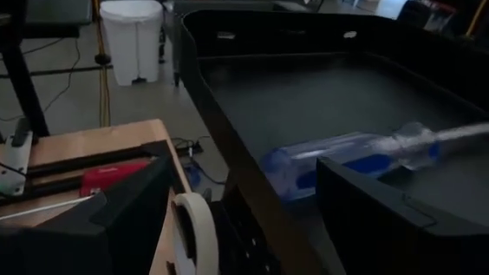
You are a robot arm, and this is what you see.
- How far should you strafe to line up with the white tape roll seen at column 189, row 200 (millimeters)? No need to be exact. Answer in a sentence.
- Centering the tool tip on the white tape roll seen at column 189, row 200 calls for a sideways translation of 36 mm to the left.
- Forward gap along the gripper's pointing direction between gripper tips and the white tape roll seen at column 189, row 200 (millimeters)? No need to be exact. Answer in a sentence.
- Ignoring sideways offset, the white tape roll seen at column 189, row 200 is ahead of the fingertips along the gripper's axis by 145 mm.
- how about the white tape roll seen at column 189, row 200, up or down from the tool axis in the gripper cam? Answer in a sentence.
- In the camera picture, the jaws need to travel toward the white tape roll seen at column 189, row 200 by going down.
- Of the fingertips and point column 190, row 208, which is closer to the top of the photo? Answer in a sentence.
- The fingertips are nearer the top of the photo than point column 190, row 208.
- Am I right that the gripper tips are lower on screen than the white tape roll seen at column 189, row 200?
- No.
